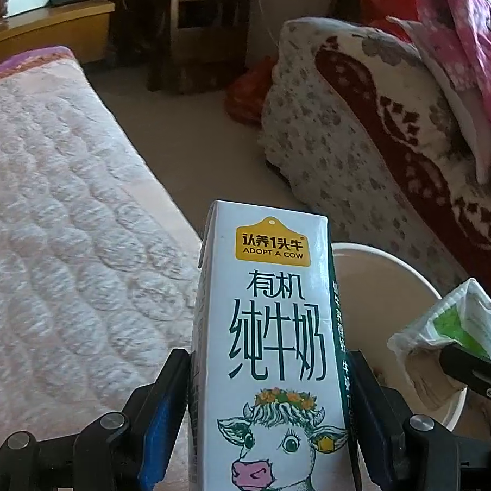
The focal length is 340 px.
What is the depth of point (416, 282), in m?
0.40
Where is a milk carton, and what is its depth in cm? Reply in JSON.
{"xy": [275, 480], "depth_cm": 7.8}
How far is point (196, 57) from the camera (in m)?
1.10
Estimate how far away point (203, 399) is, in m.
0.09
